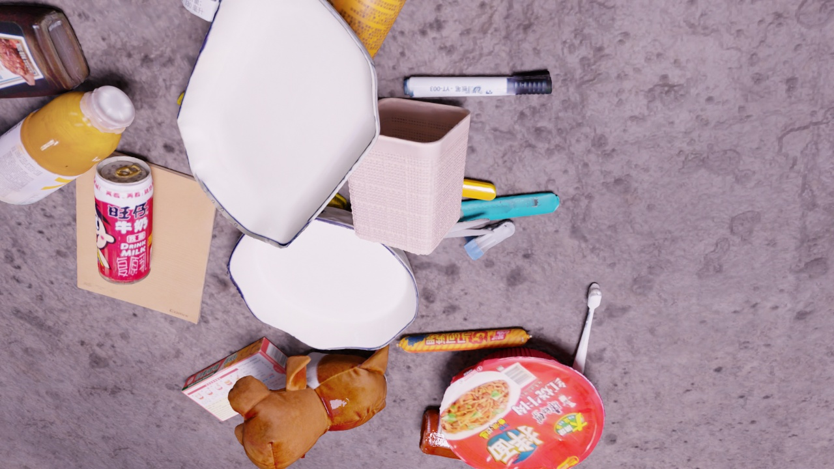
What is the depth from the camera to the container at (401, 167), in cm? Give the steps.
Edge pixels: (408, 98), (408, 252)
True size parallel to the image plane ≈ 13.7 cm
Size in the image = 252 - 98 = 154 px
Focal length ≈ 600 px
Depth = focal length · true size / size in the image = 600 · 13.7 / 154 = 53.4 cm
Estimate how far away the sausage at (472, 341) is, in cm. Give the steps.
Edge pixels: (397, 345), (531, 336)
True size parallel to the image plane ≈ 16.0 cm
Size in the image = √((531 - 397)² + (345 - 336)²) = 134 px
Depth = focal length · true size / size in the image = 600 · 16.0 / 134 = 71.6 cm
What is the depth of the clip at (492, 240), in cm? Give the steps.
Edge pixels: (467, 253), (513, 221)
True size parallel to the image plane ≈ 5.9 cm
Size in the image = √((513 - 467)² + (253 - 221)²) = 56 px
Depth = focal length · true size / size in the image = 600 · 5.9 / 56 = 63.2 cm
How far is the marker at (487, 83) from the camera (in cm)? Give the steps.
Edge pixels: (403, 88), (551, 81)
True size parallel to the image plane ≈ 13.1 cm
Size in the image = √((551 - 403)² + (88 - 81)²) = 148 px
Depth = focal length · true size / size in the image = 600 · 13.1 / 148 = 53.1 cm
